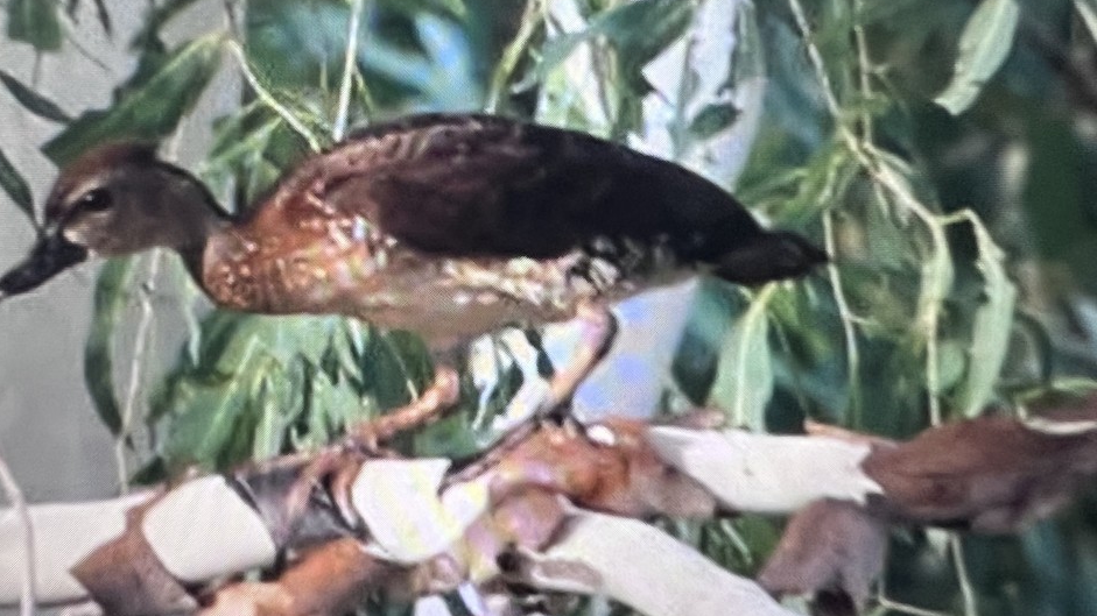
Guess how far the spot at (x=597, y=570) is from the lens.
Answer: 1.61m.
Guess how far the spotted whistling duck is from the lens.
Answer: 1.64m.
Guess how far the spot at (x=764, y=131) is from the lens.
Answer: 1.63m.
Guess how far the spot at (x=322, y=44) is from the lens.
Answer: 1.64m.
